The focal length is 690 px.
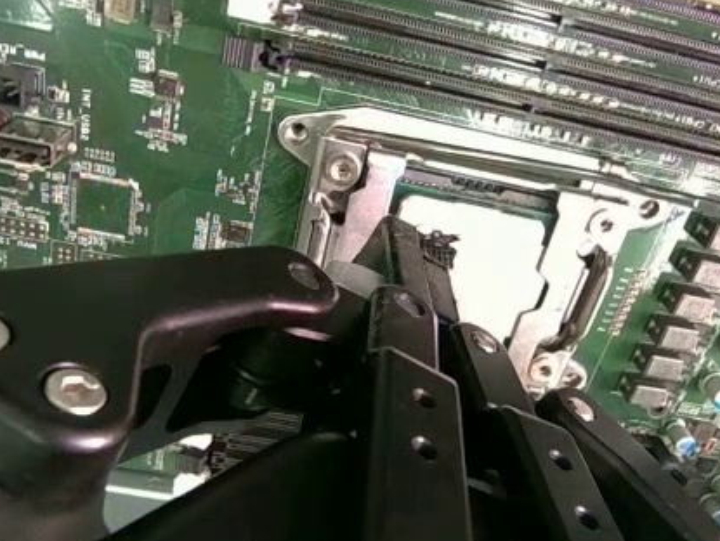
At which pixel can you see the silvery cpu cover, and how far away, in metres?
(360,174), 0.170 metres

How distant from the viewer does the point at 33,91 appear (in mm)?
163

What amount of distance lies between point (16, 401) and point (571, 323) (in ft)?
0.519

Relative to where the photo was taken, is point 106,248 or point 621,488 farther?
point 106,248

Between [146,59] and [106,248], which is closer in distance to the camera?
[146,59]

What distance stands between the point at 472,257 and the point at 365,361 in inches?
3.31

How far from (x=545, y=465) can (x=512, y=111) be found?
10.2cm

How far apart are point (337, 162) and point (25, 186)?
3.15 inches

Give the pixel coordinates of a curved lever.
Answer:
[594, 290]

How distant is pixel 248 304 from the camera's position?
100 mm

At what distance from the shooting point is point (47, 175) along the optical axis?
0.174 m

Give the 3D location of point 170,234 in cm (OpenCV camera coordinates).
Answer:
(-5.0, -0.9, 18.1)

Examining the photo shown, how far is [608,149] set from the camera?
17.4cm

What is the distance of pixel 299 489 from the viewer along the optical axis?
0.079 m

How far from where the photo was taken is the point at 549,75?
0.165 meters

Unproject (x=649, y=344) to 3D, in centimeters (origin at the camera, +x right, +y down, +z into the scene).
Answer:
(8.4, 2.2, 20.0)

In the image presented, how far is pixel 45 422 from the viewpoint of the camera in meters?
0.066

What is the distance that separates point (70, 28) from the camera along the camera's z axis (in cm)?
15.8
